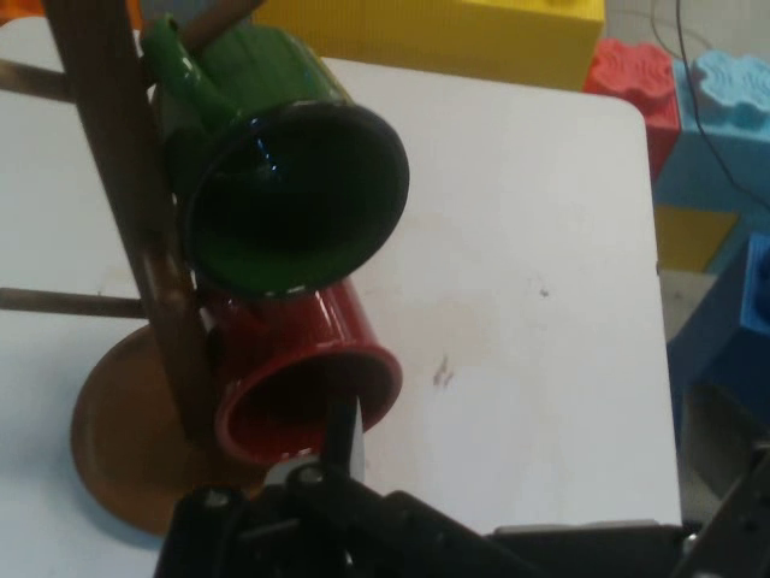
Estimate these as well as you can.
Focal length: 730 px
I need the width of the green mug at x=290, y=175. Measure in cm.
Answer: 7.8
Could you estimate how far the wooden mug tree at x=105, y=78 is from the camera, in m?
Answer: 0.218
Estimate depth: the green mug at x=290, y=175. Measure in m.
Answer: 0.323
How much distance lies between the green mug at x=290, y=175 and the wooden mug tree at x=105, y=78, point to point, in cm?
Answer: 11.3
